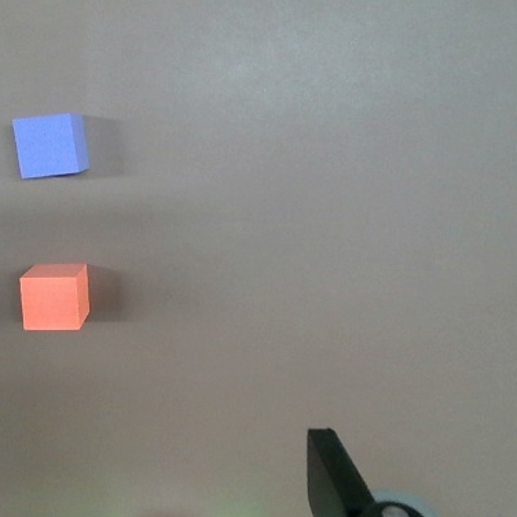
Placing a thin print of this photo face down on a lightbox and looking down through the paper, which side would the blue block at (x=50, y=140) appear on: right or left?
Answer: right
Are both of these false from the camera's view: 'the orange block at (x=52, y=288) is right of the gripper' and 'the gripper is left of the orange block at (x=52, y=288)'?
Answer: yes
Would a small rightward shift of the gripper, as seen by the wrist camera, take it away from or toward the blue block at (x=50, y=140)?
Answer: away from
